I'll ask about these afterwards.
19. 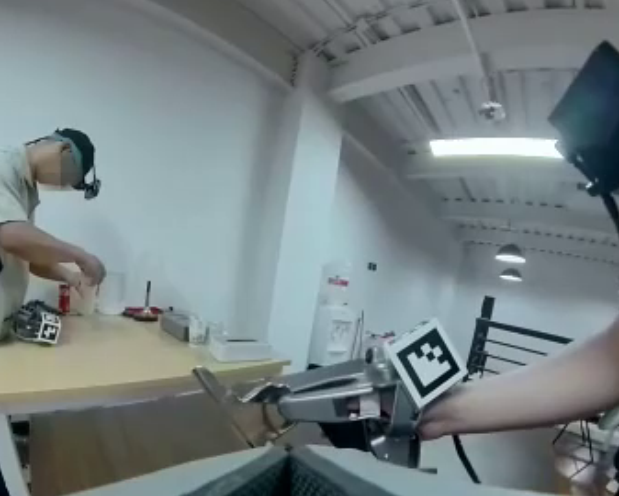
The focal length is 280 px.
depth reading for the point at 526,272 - 4.47 metres
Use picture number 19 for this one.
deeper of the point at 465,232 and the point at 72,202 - the point at 465,232
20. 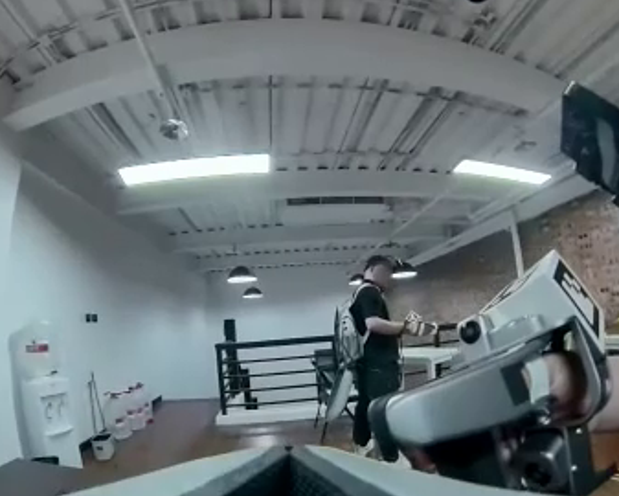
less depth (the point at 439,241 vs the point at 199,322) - the point at 199,322
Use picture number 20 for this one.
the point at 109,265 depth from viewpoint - 2.97 metres
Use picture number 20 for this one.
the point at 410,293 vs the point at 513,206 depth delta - 0.97 metres
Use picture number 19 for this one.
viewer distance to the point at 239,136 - 2.01 metres
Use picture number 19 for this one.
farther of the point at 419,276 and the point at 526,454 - the point at 419,276
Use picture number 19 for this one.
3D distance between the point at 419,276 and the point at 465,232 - 1.54 metres
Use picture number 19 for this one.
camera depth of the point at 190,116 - 1.70 metres
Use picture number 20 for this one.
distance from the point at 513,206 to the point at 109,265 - 5.69 metres
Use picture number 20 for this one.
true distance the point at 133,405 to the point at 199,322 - 1.97 metres
